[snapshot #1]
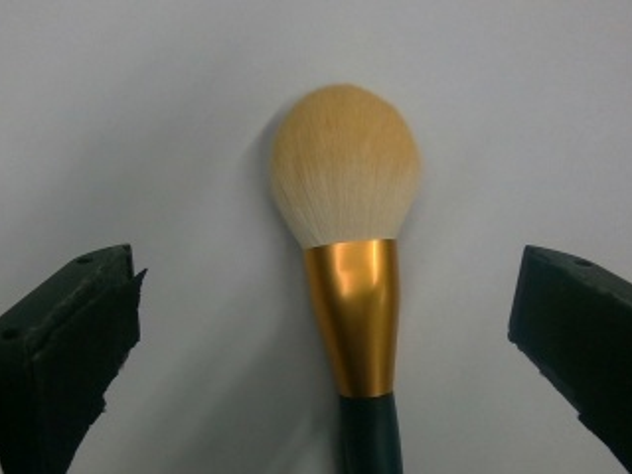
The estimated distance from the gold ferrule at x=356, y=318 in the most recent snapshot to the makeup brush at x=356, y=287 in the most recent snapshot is 1 cm.
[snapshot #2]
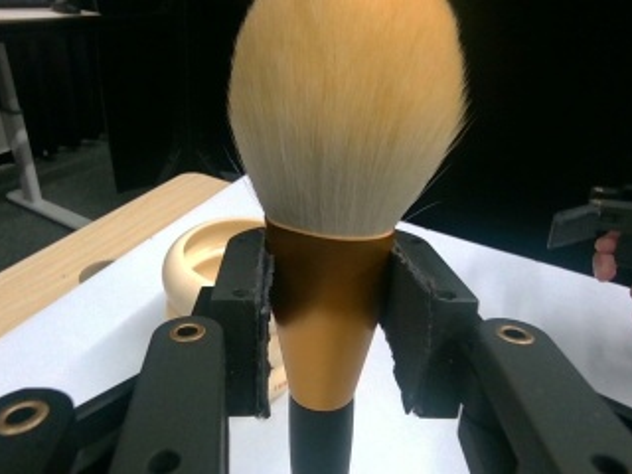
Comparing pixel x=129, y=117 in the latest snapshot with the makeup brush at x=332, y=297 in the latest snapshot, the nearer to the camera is the makeup brush at x=332, y=297 in the latest snapshot.
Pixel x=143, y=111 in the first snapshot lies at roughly 15 cm from the camera.
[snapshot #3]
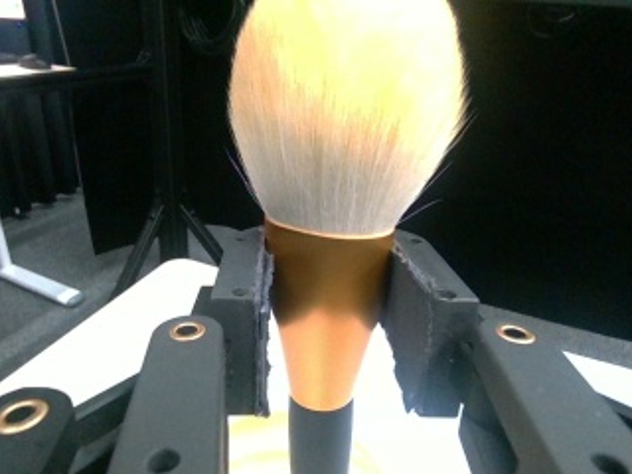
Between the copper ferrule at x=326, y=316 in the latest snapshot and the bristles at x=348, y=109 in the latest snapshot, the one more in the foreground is the bristles.
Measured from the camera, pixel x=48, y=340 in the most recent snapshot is 126 cm away.
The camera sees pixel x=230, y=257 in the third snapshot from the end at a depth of 15 cm.
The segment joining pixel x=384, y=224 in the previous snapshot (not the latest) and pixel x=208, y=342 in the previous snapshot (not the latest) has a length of 4 cm.
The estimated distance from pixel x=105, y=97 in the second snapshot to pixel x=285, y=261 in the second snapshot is 164 cm.
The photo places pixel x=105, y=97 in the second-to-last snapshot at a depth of 146 cm.
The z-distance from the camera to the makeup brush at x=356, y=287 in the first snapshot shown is 13 cm.
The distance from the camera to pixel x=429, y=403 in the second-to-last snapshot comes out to 8 cm.
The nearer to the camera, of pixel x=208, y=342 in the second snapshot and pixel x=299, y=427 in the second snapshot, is pixel x=208, y=342 in the second snapshot.
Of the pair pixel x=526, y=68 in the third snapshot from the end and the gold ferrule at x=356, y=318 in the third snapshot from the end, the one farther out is pixel x=526, y=68 in the third snapshot from the end.
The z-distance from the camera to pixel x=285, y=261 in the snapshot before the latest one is 9 cm.
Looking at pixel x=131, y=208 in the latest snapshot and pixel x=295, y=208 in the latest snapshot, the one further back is pixel x=131, y=208 in the latest snapshot.
